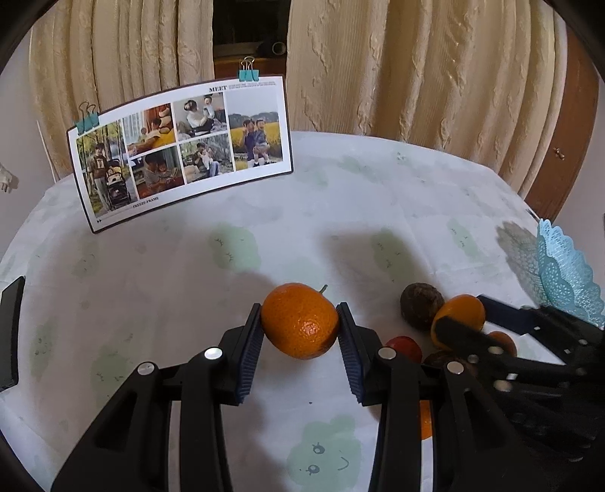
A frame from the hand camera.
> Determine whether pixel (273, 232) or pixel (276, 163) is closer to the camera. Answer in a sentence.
Weighing pixel (273, 232) against pixel (276, 163) for camera distance, the nearer is pixel (273, 232).
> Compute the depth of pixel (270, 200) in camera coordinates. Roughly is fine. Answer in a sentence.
The estimated depth of pixel (270, 200) from the camera is 11 inches.
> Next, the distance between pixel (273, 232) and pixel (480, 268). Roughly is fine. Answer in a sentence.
The straight-line distance between pixel (273, 232) and pixel (480, 268) is 9 inches.
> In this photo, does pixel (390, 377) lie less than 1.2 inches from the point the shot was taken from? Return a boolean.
false
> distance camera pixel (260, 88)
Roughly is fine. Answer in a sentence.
Pixel (260, 88) appears at a camera distance of 10 inches.
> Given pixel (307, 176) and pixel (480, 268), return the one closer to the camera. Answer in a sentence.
Measured from the camera, the closer of pixel (307, 176) and pixel (480, 268) is pixel (480, 268).
